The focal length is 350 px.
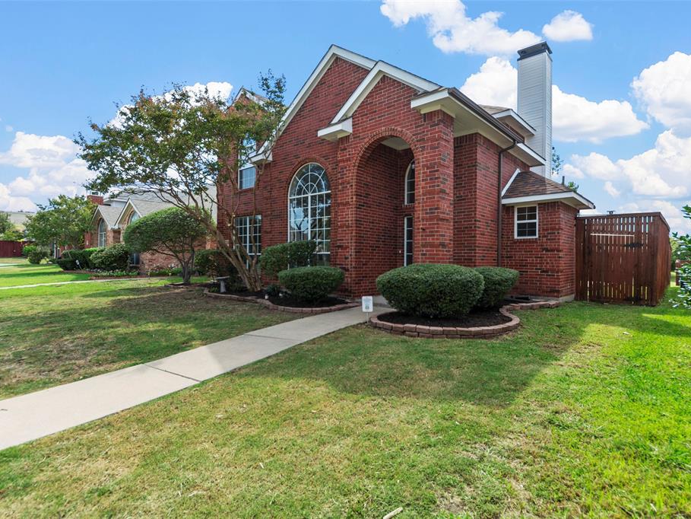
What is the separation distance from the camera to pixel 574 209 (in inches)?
408

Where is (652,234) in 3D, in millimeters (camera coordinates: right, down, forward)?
(8300, -671, 9278)

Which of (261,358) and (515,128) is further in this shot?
(515,128)

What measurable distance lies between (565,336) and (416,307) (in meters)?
2.60

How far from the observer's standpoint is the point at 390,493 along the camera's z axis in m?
2.24

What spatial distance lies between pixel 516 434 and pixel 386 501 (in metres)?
1.35

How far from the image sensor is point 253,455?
2727 mm

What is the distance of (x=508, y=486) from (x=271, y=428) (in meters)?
1.92

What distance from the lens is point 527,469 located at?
244 centimetres

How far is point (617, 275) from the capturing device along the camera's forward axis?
980cm

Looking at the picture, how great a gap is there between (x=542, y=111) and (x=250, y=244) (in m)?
13.2

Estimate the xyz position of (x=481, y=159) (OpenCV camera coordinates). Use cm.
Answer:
(378, -277, 962)

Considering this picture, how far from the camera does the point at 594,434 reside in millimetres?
2825

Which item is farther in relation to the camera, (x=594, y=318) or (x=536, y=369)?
(x=594, y=318)

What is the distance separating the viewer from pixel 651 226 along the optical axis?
9.32 meters

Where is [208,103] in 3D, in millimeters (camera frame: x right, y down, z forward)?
(-3898, -4442, 10076)

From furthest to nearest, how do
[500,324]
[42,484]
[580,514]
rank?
1. [500,324]
2. [42,484]
3. [580,514]

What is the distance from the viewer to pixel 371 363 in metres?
4.74

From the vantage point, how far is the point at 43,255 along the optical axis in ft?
117

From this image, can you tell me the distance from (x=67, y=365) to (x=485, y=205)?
9.70 m

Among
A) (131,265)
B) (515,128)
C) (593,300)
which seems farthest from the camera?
(131,265)

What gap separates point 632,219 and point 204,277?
768 inches

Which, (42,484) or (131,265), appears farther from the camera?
(131,265)
